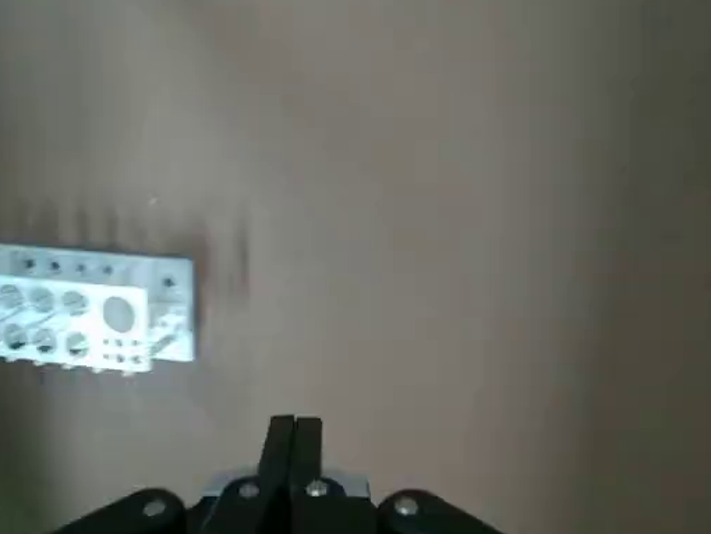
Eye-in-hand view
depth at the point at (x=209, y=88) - 45.2 cm
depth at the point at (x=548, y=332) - 47.3 cm
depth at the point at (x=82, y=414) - 54.7 cm
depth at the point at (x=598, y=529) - 51.3 cm
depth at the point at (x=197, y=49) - 44.6 cm
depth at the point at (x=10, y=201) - 49.7 cm
